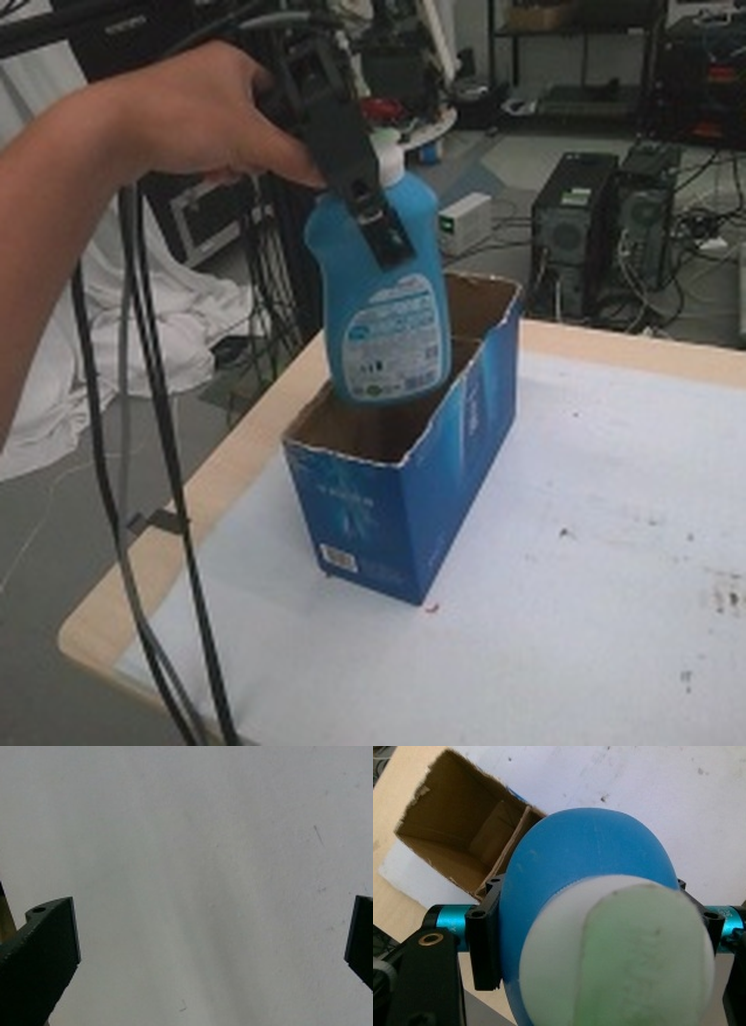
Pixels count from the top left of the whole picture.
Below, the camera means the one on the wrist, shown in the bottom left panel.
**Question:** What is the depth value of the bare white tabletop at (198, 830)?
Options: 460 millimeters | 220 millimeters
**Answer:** 220 millimeters

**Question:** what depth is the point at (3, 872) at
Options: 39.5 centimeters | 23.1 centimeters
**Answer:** 23.1 centimeters

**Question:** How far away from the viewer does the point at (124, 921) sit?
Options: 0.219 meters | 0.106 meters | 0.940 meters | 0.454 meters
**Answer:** 0.219 meters

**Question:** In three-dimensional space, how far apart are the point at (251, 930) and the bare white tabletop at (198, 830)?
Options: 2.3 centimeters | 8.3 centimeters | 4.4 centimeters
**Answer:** 8.3 centimeters

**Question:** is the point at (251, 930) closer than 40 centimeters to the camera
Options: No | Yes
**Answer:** Yes

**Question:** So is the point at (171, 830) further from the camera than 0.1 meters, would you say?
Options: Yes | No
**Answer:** Yes

